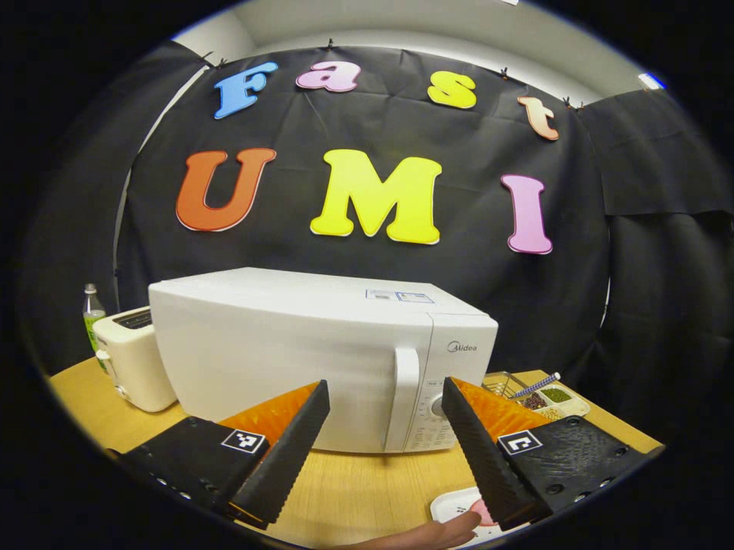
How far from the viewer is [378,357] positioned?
0.719 ft

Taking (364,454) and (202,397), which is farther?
(364,454)

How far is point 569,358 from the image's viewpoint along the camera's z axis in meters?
0.675

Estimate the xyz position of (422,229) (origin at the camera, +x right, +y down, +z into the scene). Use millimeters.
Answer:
(150, -142, 644)

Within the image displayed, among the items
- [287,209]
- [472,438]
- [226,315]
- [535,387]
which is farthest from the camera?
[287,209]

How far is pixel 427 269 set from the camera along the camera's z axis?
0.646m

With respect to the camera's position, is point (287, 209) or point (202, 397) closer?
point (202, 397)

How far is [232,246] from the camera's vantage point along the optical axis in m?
0.585

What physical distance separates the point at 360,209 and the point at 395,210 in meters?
0.096

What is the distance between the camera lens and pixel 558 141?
632 millimetres

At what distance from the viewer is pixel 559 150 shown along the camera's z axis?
633mm

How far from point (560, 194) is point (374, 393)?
0.948 metres

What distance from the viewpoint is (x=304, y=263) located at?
61.9 cm

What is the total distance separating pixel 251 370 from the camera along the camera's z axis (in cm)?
21.6

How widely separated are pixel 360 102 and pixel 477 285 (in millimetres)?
772

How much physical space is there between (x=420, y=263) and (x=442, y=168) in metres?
0.340

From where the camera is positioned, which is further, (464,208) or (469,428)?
(464,208)

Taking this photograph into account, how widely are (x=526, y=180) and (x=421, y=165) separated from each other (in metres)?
0.375

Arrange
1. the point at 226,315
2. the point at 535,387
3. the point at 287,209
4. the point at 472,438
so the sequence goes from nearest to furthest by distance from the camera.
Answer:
the point at 472,438 < the point at 226,315 < the point at 535,387 < the point at 287,209

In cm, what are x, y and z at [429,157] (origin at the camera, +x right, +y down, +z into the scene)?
(17.9, -40.4, 64.2)

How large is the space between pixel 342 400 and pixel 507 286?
636 mm

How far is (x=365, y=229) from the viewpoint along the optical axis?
634 millimetres

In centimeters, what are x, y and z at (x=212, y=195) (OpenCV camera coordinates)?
(-45.4, -25.9, 57.4)
